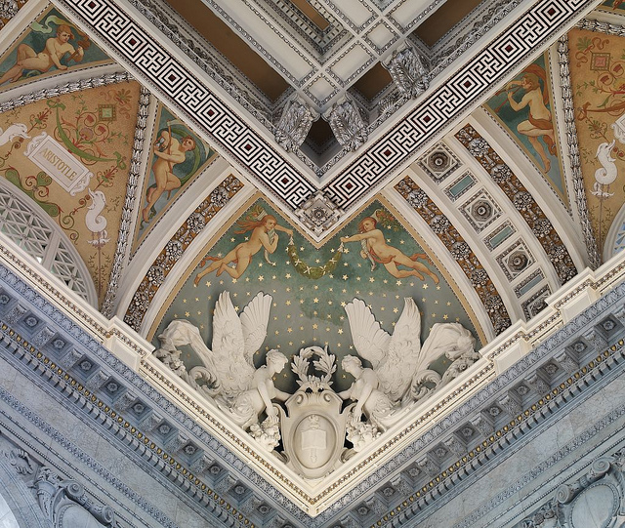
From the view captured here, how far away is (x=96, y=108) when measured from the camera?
50.1 ft

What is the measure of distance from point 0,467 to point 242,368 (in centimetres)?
439

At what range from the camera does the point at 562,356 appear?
512 inches

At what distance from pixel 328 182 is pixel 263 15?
2.14 meters

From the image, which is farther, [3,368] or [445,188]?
[445,188]

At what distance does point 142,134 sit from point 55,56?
4.74 feet

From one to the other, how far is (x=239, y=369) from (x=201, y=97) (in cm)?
352

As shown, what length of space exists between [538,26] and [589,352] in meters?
3.84

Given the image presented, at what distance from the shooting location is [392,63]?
1448 centimetres

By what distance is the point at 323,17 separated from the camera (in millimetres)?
14703

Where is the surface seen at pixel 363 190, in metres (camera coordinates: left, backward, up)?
(-0.62, -15.01, 0.89)

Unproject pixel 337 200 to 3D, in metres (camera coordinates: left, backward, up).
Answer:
(-0.30, -15.07, 0.77)

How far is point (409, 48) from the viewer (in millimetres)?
14414

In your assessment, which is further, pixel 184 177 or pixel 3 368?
pixel 184 177

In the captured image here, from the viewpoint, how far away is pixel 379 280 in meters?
16.1

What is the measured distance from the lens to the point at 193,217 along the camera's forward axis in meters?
15.8

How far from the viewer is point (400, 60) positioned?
14414 millimetres

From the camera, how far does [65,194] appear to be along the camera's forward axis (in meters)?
15.3

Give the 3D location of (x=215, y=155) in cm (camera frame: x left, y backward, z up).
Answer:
(124, -1575, 138)

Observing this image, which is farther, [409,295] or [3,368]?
[409,295]

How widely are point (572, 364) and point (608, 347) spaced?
0.42 m
